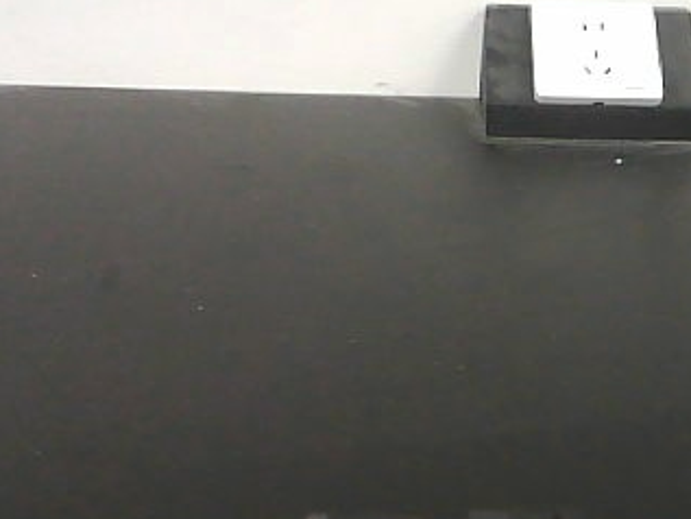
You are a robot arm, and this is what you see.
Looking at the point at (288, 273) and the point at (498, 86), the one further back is the point at (498, 86).
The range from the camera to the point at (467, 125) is 73 cm.
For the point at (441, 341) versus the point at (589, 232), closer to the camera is the point at (441, 341).
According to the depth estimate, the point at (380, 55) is 79 cm from the camera.
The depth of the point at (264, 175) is 65 cm.
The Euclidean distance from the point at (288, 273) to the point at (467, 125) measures 25 cm.
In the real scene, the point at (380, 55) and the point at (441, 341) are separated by 36 cm, point to point.
